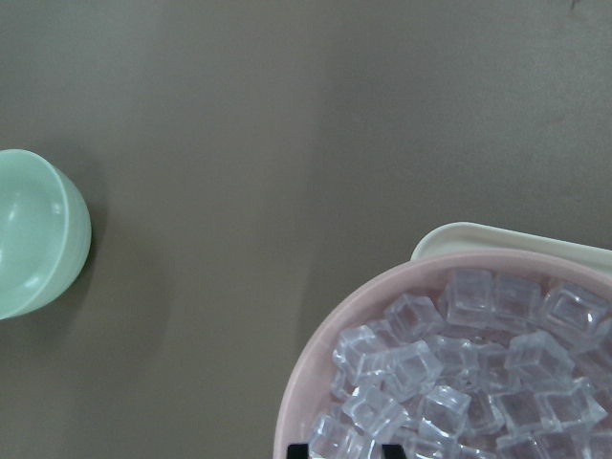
point x=251, y=115 → point x=504, y=288 length (inches) = 9.5
line length point x=571, y=310 to point x=136, y=193 (inches) = 13.1
point x=201, y=112 to point x=63, y=355 dist (inches) = 9.3
